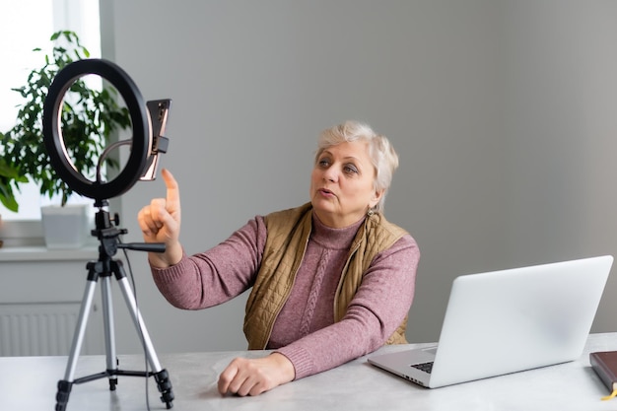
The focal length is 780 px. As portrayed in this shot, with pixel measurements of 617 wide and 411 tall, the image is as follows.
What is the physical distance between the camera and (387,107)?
3.29 m

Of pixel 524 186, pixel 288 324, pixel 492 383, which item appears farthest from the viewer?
pixel 524 186

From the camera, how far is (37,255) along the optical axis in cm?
323

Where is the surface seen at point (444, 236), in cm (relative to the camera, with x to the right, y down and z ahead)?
(58, 13, 334)

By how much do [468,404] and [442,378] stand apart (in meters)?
0.09

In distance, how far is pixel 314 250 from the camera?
2246 mm

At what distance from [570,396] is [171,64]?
7.33 ft

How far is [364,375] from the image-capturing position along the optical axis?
1.67 metres

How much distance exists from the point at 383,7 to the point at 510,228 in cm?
105

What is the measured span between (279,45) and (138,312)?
2.05m

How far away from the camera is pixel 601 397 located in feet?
4.96

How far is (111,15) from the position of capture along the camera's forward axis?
338 cm

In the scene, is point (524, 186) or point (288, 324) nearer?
point (288, 324)

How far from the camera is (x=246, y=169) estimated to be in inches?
129

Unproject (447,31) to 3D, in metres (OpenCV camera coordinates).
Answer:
(0.58, -0.73, 3.26)

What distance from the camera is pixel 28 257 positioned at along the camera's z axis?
323cm

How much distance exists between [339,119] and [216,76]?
545 millimetres

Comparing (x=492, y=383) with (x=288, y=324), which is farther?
(x=288, y=324)

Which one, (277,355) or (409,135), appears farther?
(409,135)

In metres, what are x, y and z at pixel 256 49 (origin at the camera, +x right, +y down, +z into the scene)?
(-0.22, -0.65, 3.25)

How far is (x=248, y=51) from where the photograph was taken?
3250mm

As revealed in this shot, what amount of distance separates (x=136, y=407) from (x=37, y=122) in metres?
2.04

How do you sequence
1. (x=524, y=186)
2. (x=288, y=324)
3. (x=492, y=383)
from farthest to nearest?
(x=524, y=186)
(x=288, y=324)
(x=492, y=383)
